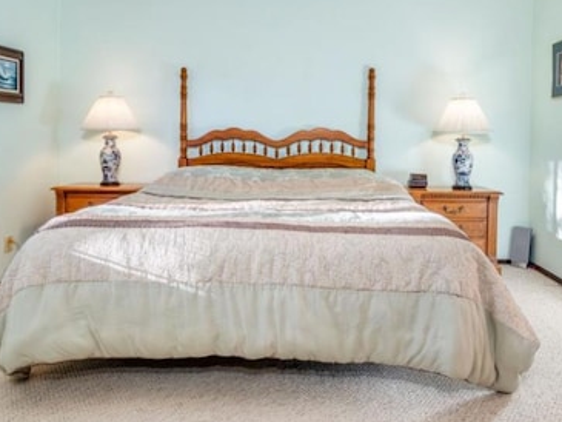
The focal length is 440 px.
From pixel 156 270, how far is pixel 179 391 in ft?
1.78

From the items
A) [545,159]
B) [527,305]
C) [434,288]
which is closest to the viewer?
[434,288]

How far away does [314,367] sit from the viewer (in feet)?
7.07

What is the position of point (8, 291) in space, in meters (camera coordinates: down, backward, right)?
(0.31, -1.91, -1.09)

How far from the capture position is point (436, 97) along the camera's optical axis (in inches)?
141

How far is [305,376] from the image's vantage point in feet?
6.83

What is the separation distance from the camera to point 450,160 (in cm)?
365

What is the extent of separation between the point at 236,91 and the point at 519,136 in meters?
2.44

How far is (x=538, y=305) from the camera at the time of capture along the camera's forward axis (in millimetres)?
2814

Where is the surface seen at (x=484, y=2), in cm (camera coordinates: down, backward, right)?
(-175, -340, 171)

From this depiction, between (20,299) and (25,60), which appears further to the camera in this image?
(25,60)

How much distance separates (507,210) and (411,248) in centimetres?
233

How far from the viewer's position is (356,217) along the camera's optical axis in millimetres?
2147

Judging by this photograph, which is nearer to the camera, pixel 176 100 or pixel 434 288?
pixel 434 288

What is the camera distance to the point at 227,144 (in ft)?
12.3

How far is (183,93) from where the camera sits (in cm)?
361

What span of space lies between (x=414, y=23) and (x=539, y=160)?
5.00 ft

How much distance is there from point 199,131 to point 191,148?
0.52 feet

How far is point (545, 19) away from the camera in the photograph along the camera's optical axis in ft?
10.6

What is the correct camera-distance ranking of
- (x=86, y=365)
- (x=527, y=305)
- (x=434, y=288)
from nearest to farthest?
(x=434, y=288) → (x=86, y=365) → (x=527, y=305)

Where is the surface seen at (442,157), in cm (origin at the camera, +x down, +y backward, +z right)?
(-47, -365, 139)

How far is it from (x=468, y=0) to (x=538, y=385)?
9.63 feet
